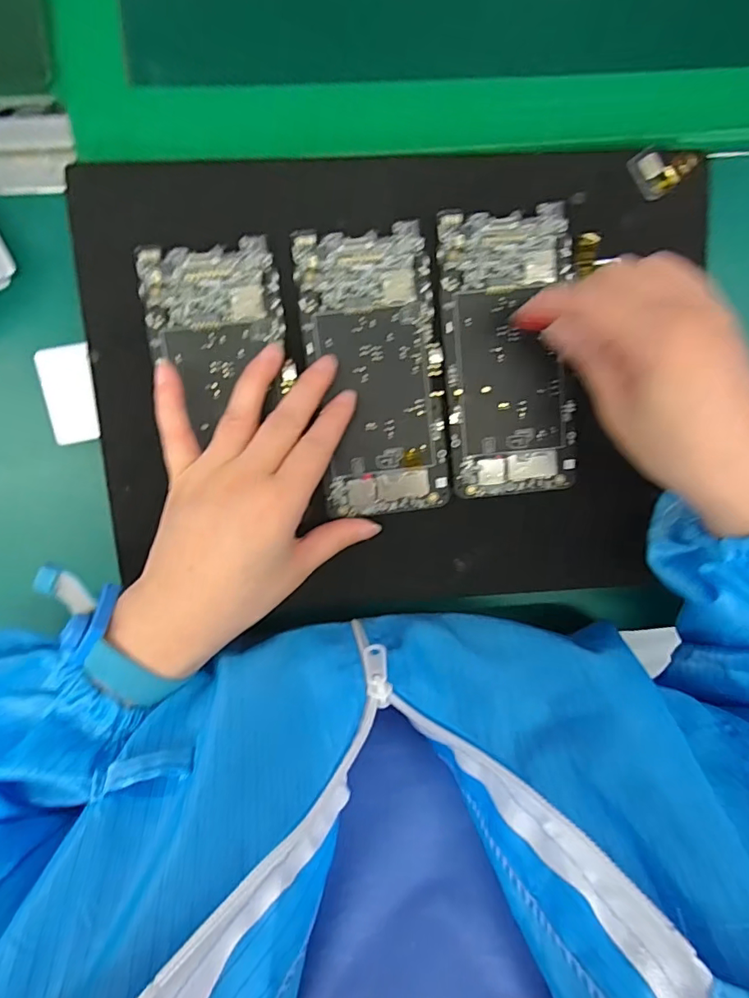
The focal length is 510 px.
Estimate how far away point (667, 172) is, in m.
0.282
